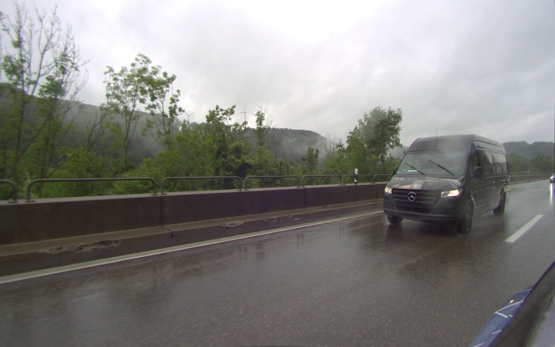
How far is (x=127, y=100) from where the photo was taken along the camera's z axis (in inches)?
699

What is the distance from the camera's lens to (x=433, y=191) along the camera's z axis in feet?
22.7

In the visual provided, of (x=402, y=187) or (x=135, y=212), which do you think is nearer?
(x=135, y=212)

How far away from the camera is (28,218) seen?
5.20 metres

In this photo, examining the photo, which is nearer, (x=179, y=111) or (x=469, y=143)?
(x=469, y=143)

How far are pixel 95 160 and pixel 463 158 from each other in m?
19.8

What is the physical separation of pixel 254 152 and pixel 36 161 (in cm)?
1165

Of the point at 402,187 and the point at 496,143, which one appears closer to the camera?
the point at 402,187

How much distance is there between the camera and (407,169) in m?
8.44

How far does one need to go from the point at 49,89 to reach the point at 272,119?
14409mm

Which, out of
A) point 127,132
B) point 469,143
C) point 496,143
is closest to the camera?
point 469,143

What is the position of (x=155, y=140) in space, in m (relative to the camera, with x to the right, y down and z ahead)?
(-8.35, -1.98, 20.18)

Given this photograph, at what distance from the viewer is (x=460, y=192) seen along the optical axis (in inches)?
273

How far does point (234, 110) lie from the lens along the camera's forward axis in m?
23.5

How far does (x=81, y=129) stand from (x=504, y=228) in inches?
680

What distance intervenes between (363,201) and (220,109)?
14644mm

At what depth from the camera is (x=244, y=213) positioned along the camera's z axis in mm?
8348

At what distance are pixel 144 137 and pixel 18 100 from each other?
8.34 m

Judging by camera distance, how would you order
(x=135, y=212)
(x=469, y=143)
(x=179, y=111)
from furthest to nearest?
(x=179, y=111) → (x=469, y=143) → (x=135, y=212)

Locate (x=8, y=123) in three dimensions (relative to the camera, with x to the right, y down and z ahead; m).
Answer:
(-11.02, -1.89, 11.93)

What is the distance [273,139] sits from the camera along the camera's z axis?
2884 centimetres

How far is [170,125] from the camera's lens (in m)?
19.5

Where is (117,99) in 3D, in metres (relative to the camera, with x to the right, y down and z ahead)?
(-9.30, -4.02, 17.03)
